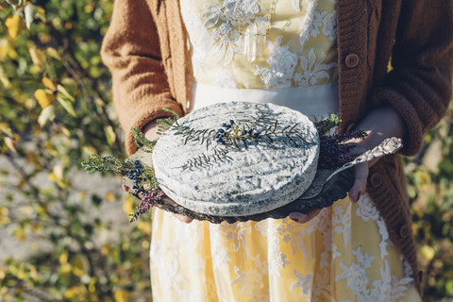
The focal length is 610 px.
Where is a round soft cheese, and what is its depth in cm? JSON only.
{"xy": [238, 159], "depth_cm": 86.7}
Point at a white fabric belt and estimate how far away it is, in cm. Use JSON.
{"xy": [277, 96], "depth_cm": 102.0}
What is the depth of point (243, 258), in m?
1.043
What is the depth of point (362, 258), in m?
1.070
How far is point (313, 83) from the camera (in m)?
1.017
